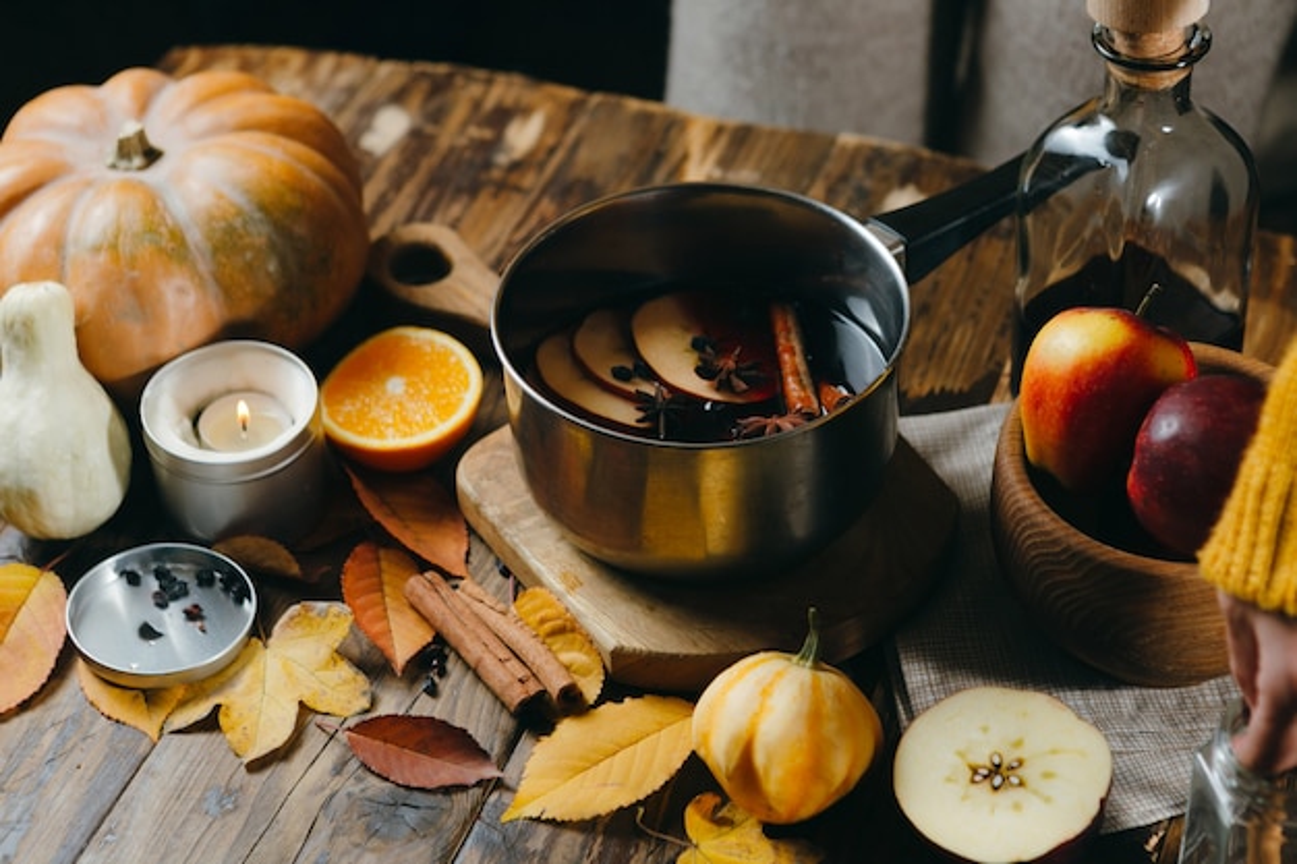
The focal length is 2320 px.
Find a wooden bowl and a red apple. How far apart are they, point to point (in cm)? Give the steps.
Wooden bowl: pixel (1107, 577), depth ≈ 88.0 cm
Red apple: pixel (1094, 390), depth ≈ 88.7 cm
Difference across the image ≈ 7.1 cm
Depth difference = 88.7 - 88.0 = 0.7 cm
Straight-line distance = √(difference across the image² + depth difference²) = √(7.1² + 0.7²) = 7.1 cm
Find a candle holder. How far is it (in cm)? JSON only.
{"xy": [239, 456], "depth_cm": 98.7}
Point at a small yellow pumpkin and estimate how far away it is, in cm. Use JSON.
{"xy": [786, 732], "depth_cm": 86.6}
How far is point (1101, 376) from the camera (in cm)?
88.5
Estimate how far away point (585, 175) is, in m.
1.23
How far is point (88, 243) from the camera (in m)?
1.03
